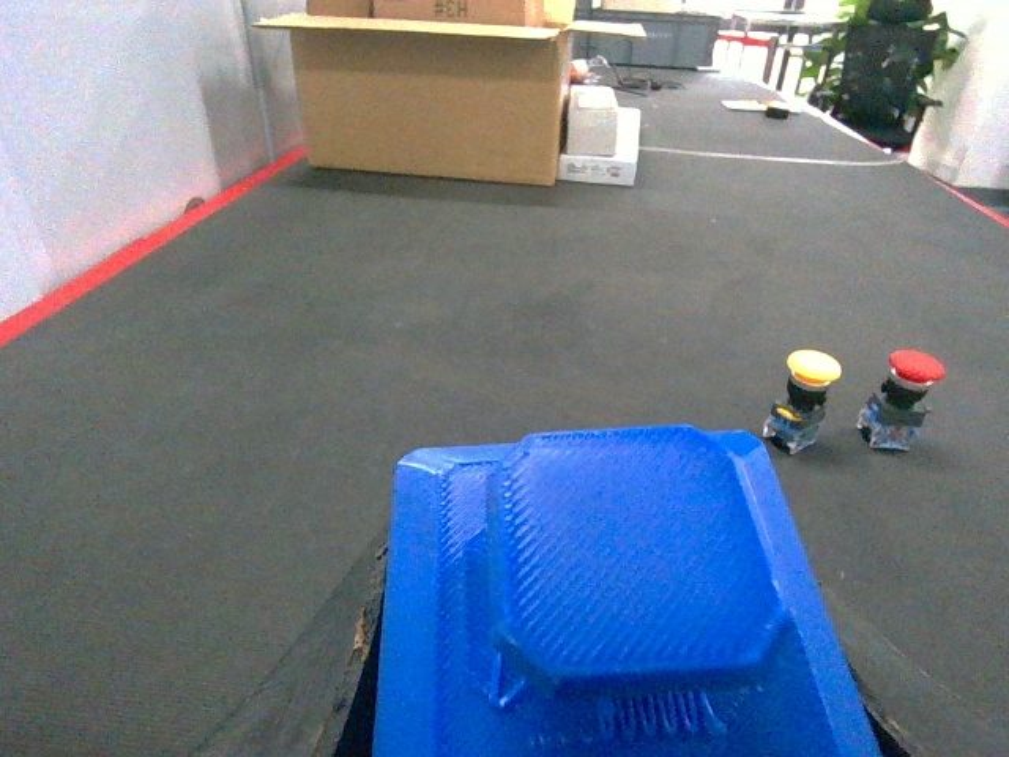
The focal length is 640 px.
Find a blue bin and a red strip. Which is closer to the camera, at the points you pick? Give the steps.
Blue bin: pixel (601, 592), depth ≈ 6.4 cm
Red strip: pixel (145, 245), depth ≈ 85.9 cm
Comparison: 6.4 < 85.9
Closer to the camera: blue bin
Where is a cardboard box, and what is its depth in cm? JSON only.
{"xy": [590, 169], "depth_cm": 114.8}
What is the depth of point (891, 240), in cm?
98.0
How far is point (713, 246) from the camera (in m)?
0.921
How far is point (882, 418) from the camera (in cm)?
50.9
